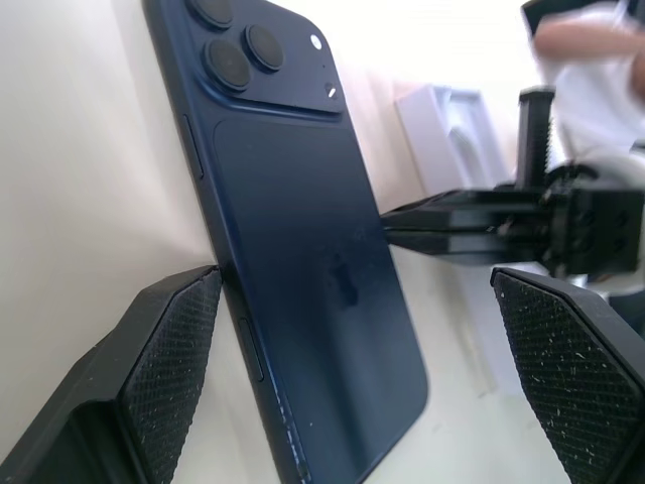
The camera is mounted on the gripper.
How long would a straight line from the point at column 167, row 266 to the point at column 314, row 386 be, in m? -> Approximately 0.050 m.
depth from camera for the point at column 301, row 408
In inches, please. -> Approximately 4.0 in.
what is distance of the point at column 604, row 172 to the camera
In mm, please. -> Approximately 164 mm.
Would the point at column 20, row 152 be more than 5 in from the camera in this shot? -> No.
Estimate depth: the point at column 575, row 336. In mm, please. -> Approximately 68 mm.
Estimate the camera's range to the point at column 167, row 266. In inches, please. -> Approximately 3.8 in.
